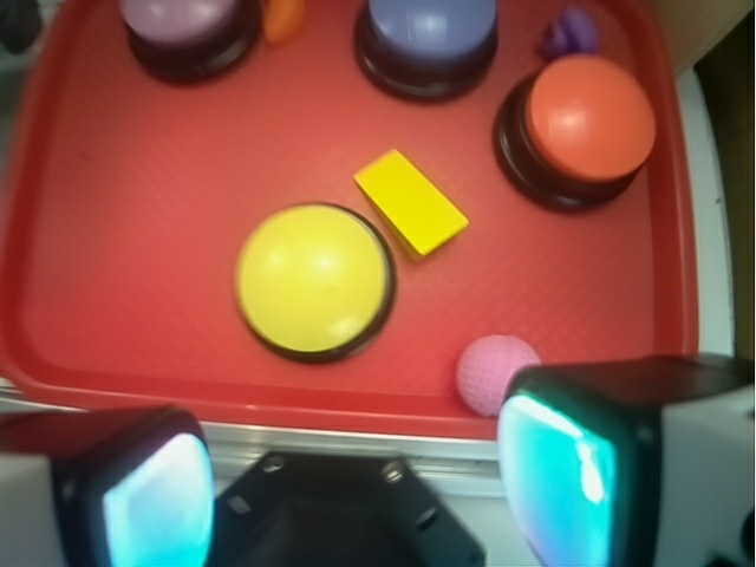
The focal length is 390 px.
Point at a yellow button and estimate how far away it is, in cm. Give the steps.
Position in the image: (315, 268)
Edges: (236, 282), (392, 282)
Size in pixels = 392 - 236 = 156 px
Real size: about 7.9 cm
Depth = focal length * real size / size in pixels = 390 * 7.9 / 156 = 19.8 cm
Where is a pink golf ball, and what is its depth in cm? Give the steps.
Position in the image: (491, 360)
Edges: (465, 401), (517, 337)
Size in pixels = sqrt((517 - 465)^2 + (401 - 337)^2) = 82 px
Real size: about 4.1 cm
Depth = focal length * real size / size in pixels = 390 * 4.1 / 82 = 19.5 cm
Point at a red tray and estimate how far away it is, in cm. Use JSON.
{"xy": [139, 183], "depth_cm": 22.9}
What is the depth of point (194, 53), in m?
0.225
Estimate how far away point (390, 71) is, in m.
0.227
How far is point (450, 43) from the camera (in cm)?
21.3
